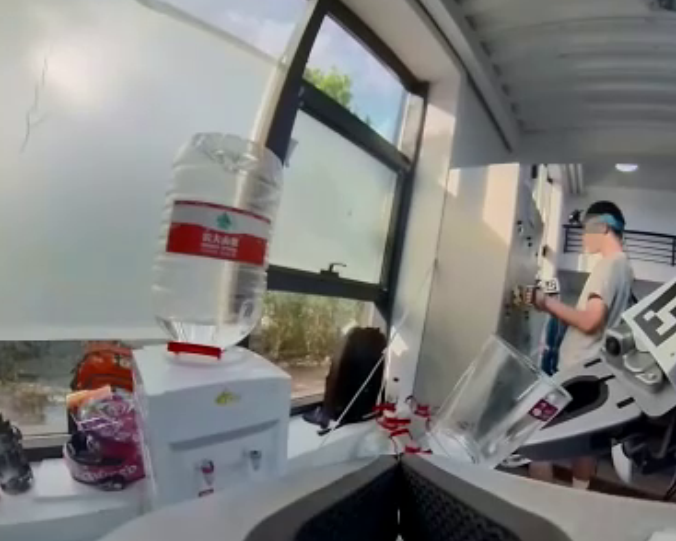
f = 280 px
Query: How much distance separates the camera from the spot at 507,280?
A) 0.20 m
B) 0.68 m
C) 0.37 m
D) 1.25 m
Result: D) 1.25 m
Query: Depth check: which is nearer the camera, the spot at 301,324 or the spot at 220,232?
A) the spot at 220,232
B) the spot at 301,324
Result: A) the spot at 220,232
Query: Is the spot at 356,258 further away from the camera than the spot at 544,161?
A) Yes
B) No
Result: B) No
